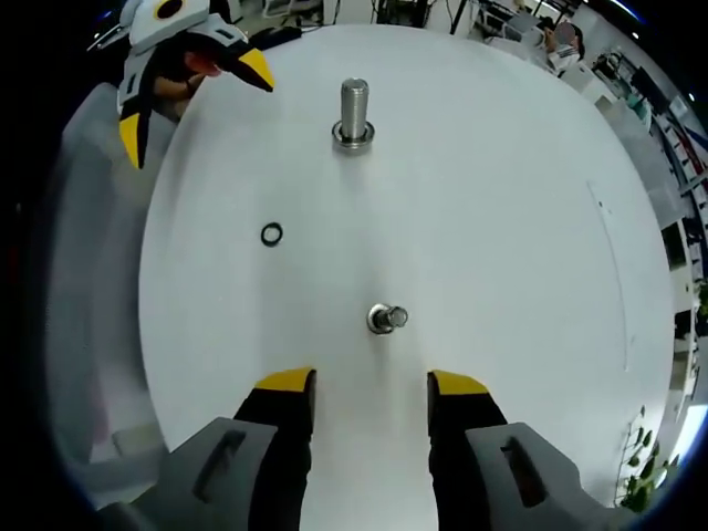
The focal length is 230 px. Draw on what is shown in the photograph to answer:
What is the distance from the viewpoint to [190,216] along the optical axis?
0.548 feet

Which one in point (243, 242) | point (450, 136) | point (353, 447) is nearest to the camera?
point (353, 447)

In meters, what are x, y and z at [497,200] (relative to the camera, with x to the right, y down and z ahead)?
(0.125, -0.065, 0.184)

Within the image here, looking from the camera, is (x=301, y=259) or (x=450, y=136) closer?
(x=301, y=259)

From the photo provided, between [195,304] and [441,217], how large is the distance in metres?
0.209

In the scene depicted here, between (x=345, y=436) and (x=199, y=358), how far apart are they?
124mm

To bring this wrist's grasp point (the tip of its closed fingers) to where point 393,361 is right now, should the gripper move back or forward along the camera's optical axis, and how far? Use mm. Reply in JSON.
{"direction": "forward", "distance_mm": 23}

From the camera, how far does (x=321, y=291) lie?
158 mm

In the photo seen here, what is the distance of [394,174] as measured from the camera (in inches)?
7.21

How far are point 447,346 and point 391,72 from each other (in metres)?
0.327

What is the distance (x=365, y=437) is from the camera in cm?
13.5

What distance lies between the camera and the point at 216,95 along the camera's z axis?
0.211 m

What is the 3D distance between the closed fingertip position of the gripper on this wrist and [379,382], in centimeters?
2.5

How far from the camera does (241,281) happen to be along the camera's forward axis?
156mm

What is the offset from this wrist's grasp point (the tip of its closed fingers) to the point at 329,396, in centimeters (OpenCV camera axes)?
(-2.6, 2.3, 1.6)

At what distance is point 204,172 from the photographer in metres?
0.178

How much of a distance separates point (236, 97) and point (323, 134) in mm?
158

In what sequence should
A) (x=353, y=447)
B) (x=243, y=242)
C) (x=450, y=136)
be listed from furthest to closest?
1. (x=450, y=136)
2. (x=243, y=242)
3. (x=353, y=447)

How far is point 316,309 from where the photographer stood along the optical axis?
155mm

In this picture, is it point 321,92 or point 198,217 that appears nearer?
point 198,217

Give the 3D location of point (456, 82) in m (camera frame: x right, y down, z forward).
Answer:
(0.135, -0.269, 0.233)

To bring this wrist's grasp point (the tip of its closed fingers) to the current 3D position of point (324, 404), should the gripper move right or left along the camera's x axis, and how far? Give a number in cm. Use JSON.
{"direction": "left", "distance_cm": 2.9}

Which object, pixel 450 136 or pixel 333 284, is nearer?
pixel 333 284

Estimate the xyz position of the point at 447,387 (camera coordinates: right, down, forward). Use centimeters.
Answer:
(3.6, 4.9, 8.4)

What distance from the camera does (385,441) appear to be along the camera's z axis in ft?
0.441

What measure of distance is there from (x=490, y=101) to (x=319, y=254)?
319 mm

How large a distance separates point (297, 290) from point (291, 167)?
0.346ft
